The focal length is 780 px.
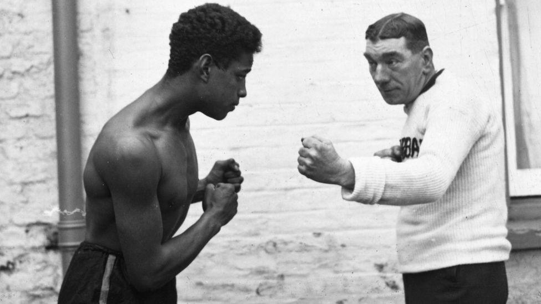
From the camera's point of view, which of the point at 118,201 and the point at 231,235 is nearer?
the point at 118,201

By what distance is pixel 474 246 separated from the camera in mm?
2939

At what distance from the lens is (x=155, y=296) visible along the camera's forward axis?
304cm

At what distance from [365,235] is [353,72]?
978 millimetres

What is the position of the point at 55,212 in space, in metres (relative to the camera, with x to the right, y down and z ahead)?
(-1.29, 0.36, 4.68)

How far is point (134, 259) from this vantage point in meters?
2.81

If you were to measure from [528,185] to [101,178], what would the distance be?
2.97 m

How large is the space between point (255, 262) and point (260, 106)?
94cm

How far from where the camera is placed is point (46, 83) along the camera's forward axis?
15.4 ft

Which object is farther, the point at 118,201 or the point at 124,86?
the point at 124,86

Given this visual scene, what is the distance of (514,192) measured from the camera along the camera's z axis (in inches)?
189

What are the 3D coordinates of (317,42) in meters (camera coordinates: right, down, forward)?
(0.28, -0.66, 4.68)

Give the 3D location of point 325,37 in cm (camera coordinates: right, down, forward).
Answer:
(33, -69, 468)

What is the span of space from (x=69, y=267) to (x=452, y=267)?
4.81 ft

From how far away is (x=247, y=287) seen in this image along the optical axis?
472 centimetres

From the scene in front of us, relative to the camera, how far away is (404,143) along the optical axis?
310cm

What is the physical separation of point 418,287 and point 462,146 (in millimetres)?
648

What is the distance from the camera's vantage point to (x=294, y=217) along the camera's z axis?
4.70 m

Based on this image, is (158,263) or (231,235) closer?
(158,263)

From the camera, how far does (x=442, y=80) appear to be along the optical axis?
3.05 m

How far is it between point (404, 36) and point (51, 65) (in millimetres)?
2419
